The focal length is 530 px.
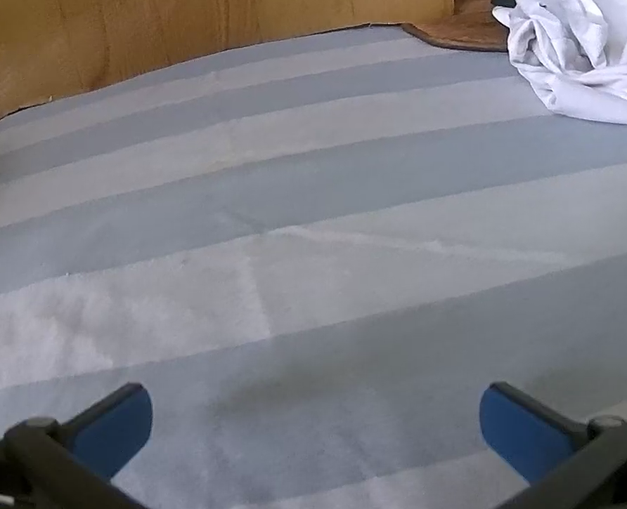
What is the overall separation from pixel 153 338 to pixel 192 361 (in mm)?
21

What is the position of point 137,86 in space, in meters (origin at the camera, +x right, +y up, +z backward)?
(-0.149, 0.143, -0.416)

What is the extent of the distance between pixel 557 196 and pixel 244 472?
18.0cm

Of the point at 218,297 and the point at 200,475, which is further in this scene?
the point at 218,297

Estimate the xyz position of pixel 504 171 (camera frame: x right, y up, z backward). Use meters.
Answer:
(0.093, 0.041, -0.245)

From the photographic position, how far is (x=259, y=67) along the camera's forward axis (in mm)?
399

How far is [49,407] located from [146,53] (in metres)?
0.361

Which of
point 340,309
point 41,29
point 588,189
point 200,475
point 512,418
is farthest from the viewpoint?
point 41,29

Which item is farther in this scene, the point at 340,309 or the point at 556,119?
the point at 556,119

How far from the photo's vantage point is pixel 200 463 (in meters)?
0.153

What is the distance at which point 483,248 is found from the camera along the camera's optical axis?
20.7 centimetres

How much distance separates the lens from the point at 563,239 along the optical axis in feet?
0.671

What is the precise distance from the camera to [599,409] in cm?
14.6

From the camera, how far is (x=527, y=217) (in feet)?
0.714

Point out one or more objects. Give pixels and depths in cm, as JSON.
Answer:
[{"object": "striped grey bed sheet", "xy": [275, 220], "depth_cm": 23.8}]

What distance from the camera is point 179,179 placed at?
27.9 cm

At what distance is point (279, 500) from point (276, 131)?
0.215 metres

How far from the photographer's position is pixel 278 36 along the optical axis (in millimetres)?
454
